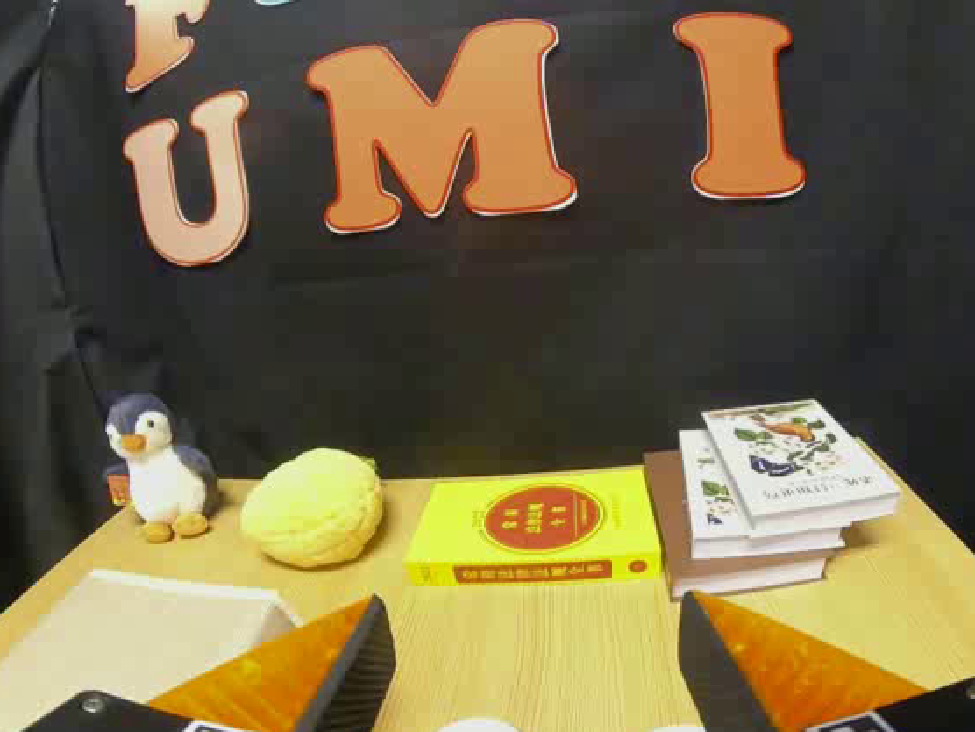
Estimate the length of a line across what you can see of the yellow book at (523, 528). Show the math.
True size ≈ 24.8 cm
Edges: (416, 534), (652, 522)
Apparent size = √((652 - 416)² + (534 - 522)²) = 236 px
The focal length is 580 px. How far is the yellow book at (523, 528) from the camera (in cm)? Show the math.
Distance = focal length · true size / apparent size = 580 · 24.8 / 236 = 60.9 cm
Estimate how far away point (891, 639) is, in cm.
36.9
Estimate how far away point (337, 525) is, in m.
0.579
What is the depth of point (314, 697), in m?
0.091
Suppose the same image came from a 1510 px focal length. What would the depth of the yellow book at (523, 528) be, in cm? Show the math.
Distance = focal length · true size / apparent size = 1510 · 24.8 / 236 = 158.7 cm
